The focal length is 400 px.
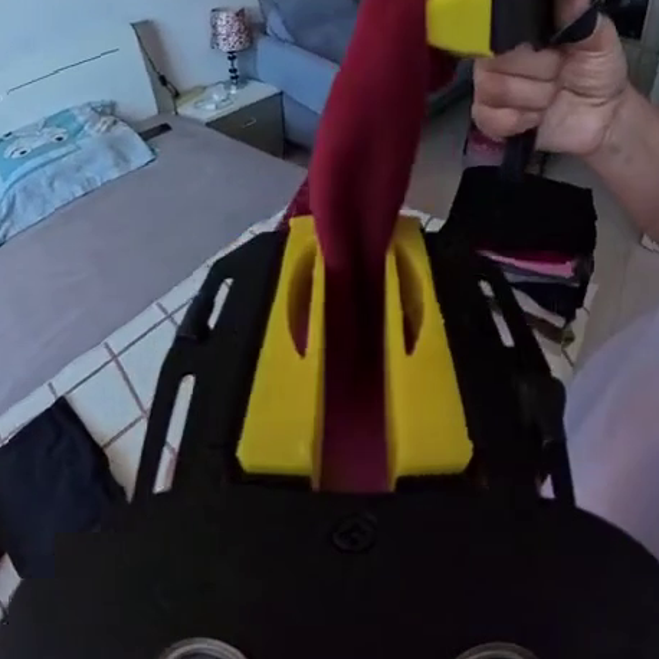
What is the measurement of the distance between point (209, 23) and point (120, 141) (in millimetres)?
1149

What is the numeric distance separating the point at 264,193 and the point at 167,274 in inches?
19.26

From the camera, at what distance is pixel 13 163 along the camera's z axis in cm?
136.3

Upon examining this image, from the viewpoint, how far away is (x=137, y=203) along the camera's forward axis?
4.651 feet

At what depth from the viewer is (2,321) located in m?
1.051

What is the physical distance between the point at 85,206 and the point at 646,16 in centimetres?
468.8

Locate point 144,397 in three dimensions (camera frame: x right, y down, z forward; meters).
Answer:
(-0.432, 0.178, 0.909)

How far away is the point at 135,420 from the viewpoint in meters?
0.870

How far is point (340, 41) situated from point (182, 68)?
3.841 feet

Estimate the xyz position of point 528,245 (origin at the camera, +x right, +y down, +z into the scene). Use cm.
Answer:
(42.4, -16.1, 77.8)

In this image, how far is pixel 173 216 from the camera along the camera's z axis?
4.444ft

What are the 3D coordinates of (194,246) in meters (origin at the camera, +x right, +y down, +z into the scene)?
(-0.437, -0.253, 1.240)

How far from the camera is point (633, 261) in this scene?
1.919 metres

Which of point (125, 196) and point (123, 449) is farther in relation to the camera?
point (125, 196)

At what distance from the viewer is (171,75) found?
2.013m

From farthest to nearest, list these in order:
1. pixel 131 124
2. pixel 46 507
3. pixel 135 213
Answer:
pixel 131 124 > pixel 135 213 > pixel 46 507

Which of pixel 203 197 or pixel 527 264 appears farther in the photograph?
pixel 203 197

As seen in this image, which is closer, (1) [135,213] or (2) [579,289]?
(2) [579,289]

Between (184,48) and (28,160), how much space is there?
125.8cm

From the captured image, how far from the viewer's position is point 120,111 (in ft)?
5.952

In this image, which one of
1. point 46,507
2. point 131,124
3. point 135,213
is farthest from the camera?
point 131,124

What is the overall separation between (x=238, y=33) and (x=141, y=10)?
24.46 inches

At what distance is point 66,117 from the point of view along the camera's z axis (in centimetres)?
156.1
